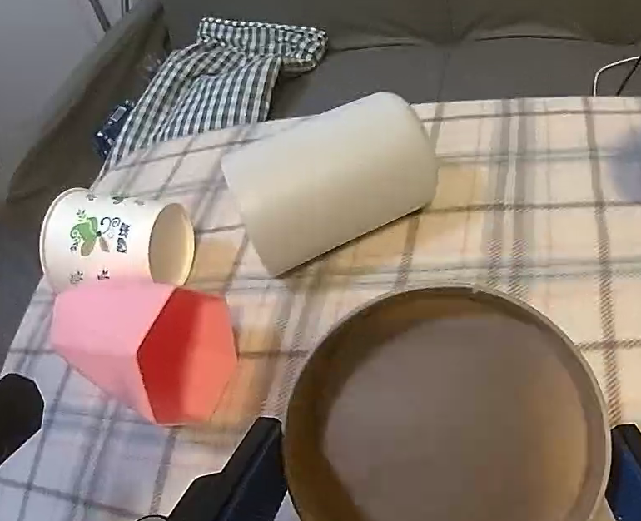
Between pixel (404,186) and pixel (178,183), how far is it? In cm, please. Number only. 20.2
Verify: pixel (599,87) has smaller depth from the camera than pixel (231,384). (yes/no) no
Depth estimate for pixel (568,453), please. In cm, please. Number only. 9.7
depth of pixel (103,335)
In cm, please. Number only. 22.2
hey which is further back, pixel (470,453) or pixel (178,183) pixel (178,183)
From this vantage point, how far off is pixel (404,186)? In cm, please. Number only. 25.8
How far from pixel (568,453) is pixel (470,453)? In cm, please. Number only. 2.2
